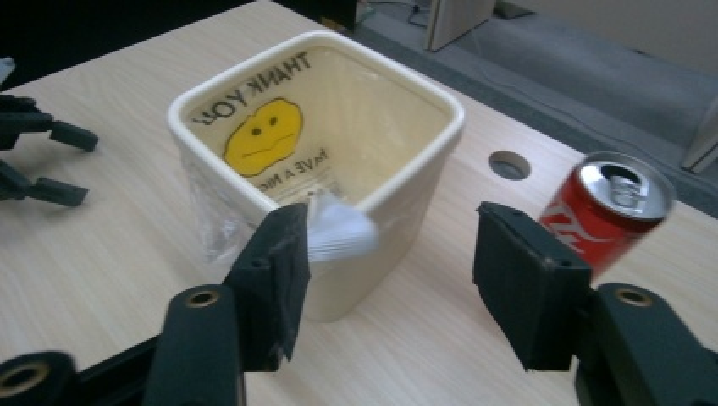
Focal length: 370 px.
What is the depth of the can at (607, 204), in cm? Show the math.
Actual span ≈ 5.3 cm
Edges: (573, 169), (639, 237)
Apparent span = sqrt((639 - 573)^2 + (237 - 169)^2) = 95 px
Depth = focal length * actual span / apparent span = 370 * 5.3 / 95 = 20.6 cm
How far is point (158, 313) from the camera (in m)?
0.30
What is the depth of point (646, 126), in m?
1.54
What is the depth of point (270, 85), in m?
0.30
